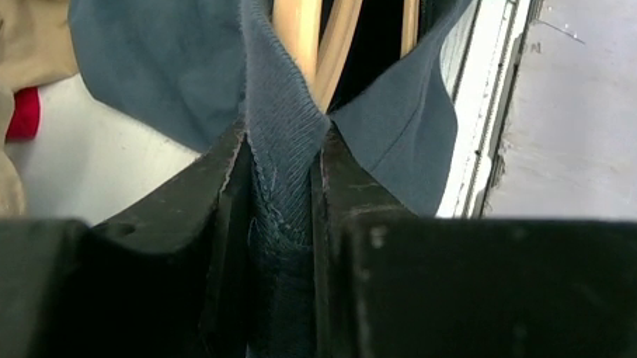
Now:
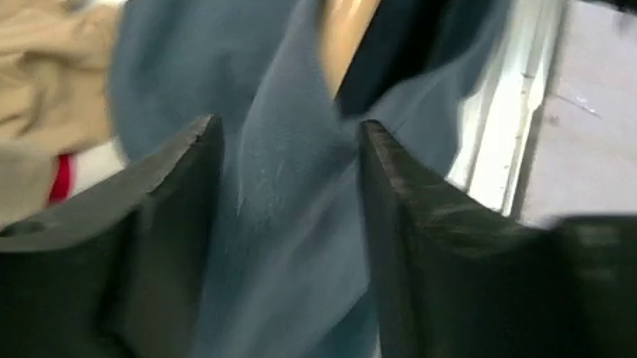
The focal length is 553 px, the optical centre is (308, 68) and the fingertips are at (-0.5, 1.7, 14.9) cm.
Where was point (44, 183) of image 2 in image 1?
[6, 119]
